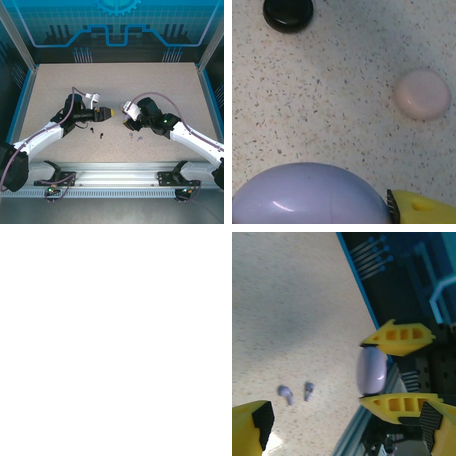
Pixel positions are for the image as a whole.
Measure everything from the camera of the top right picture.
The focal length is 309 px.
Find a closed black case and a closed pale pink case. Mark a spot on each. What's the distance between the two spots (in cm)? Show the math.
Closed black case: at (288, 9), depth: about 29.1 cm
Closed pale pink case: at (421, 93), depth: about 27.8 cm
Offset in the image plane: about 14.6 cm
Depth offset = 29.1 - 27.8 = 1.3 cm
Distance = sqrt(offset in the image plane^2 + depth offset^2) = sqrt(14.6^2 + 1.3^2) = 14.7 cm
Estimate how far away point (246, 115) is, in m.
0.270
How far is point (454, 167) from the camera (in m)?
0.277
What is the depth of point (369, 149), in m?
0.273
